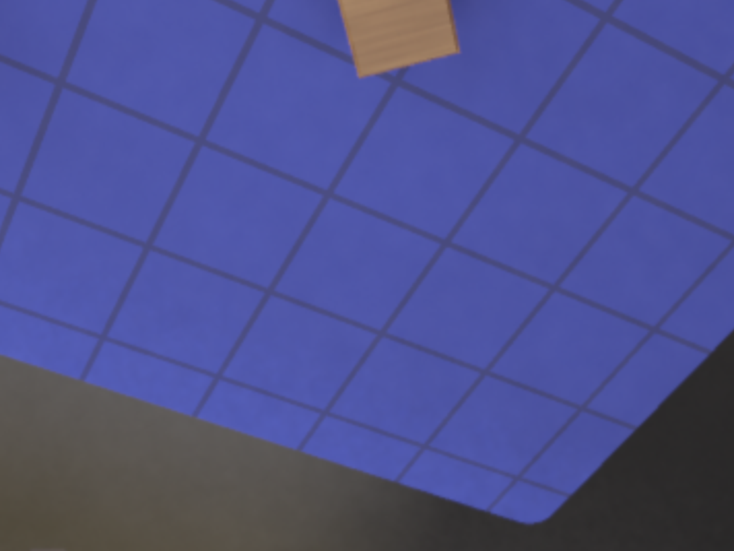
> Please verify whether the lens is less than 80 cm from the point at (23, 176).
yes
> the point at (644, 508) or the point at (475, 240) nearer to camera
the point at (475, 240)
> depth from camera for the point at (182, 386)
44.7 cm
